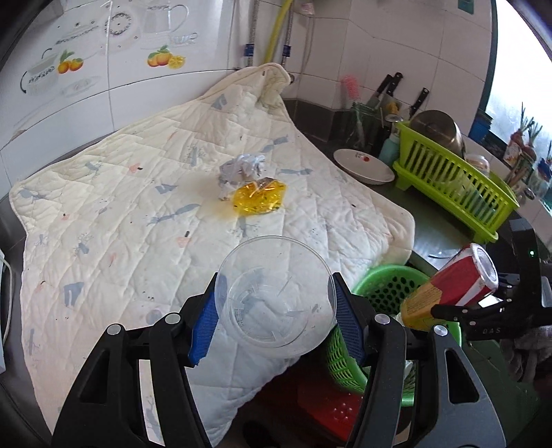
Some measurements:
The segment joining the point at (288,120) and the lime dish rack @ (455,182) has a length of 487 mm.
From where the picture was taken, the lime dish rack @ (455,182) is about 396 mm away.
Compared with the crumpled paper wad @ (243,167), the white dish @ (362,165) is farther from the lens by 237 mm.
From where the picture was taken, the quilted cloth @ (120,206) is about 333 mm away.
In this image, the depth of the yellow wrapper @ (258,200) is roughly 350 mm.
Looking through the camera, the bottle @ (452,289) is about 168 mm away.
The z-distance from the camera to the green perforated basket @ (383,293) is 401 mm.
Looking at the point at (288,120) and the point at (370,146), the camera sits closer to the point at (288,120).
